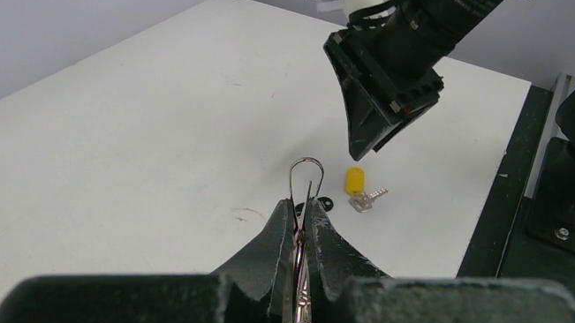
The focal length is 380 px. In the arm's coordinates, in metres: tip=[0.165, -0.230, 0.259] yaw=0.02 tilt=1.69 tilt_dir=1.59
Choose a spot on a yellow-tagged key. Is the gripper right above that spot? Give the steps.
Yellow-tagged key: pixel (356, 175)
Spot straight below the gripper: below the picture
Gap right in the picture ≈ 0.068 m
Gap up in the picture ≈ 0.249 m
Picture right, in the arm's axes = (cos(yaw), sin(yaw)) = (cos(0.02), sin(0.02)) = (1.000, 0.020)
Picture up, in the arm's axes = (-sin(yaw), cos(yaw)) = (-0.020, 1.000)
Move = gap right × picture right + gap up × picture up = 0.068 × (1.000, 0.020) + 0.249 × (-0.020, 1.000) = (0.063, 0.250) m
New position = tip + move = (0.165, -0.230) + (0.063, 0.250) = (0.228, 0.020) m
Distance to move = √(0.063² + 0.250²) = 0.258 m
Lined up (within 0.02 m)? 0.258 ≥ 0.02, so no
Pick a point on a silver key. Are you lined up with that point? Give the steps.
Silver key: pixel (361, 202)
Spot straight below the gripper: below the picture
Gap right in the picture ≈ 0.071 m
Gap up in the picture ≈ 0.207 m
Picture right, in the arm's axes = (cos(yaw), sin(yaw)) = (cos(0.02), sin(0.02)) = (1.000, 0.020)
Picture up, in the arm's axes = (-sin(yaw), cos(yaw)) = (-0.020, 1.000)
Move = gap right × picture right + gap up × picture up = 0.071 × (1.000, 0.020) + 0.207 × (-0.020, 1.000) = (0.067, 0.208) m
New position = tip + move = (0.165, -0.230) + (0.067, 0.208) = (0.232, -0.022) m
Distance to move = √(0.067² + 0.208²) = 0.219 m
Lined up (within 0.02 m)? 0.219 ≥ 0.02, so no
